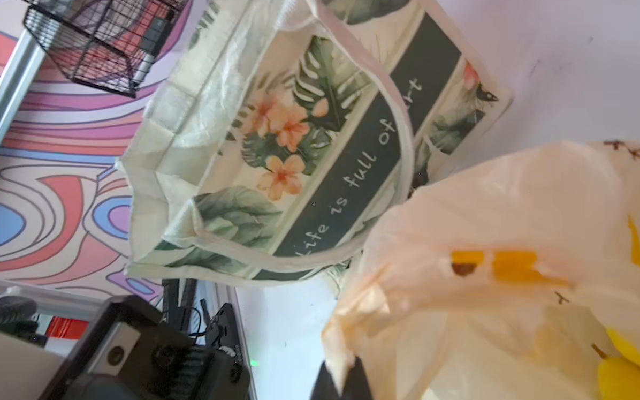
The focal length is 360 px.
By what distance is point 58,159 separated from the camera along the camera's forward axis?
609 mm

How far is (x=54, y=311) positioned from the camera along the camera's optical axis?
74.7 cm

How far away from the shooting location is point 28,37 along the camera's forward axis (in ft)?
1.580

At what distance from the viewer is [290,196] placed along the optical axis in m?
0.313

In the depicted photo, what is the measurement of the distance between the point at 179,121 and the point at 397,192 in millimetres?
221

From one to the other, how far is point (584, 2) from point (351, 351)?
16.03 inches

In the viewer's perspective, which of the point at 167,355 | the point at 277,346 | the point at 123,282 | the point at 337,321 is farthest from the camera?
the point at 123,282

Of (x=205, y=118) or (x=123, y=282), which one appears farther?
(x=123, y=282)

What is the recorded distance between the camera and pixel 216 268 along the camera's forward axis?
0.326 m

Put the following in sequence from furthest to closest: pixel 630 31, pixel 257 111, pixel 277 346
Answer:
1. pixel 277 346
2. pixel 630 31
3. pixel 257 111

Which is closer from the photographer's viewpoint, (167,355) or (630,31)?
(167,355)

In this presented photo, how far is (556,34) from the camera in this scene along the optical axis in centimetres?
33.5

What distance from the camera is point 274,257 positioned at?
297 millimetres

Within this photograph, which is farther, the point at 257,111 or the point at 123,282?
the point at 123,282

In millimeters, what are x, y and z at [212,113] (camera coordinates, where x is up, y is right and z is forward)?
(82, -107, 362)

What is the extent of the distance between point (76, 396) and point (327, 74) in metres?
0.224

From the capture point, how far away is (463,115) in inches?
13.83

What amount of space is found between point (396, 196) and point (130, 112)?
0.484 metres

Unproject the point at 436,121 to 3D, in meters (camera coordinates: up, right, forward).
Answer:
(0.071, 0.112, 0.331)

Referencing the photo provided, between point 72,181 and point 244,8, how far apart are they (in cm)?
48.2

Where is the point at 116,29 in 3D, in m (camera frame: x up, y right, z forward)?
(0.230, -0.289, 0.516)

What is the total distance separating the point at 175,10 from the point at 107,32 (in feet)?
0.525

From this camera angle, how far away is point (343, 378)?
8.4cm
